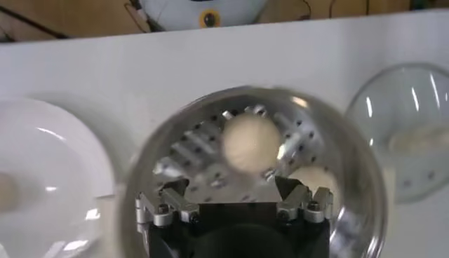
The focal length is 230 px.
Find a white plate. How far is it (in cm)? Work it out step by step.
Location: (55, 162)
Edge pixels: (12, 178), (112, 178)
Apparent size = 112 − 12 = 100 px
Physical size ≈ 19.5 cm
Depth = focal length × physical size ÷ apparent size = 230 × 19.5 ÷ 100 = 44.9 cm
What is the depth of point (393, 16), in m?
0.459
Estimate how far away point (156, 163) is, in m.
0.303
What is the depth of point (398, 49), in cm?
46.7
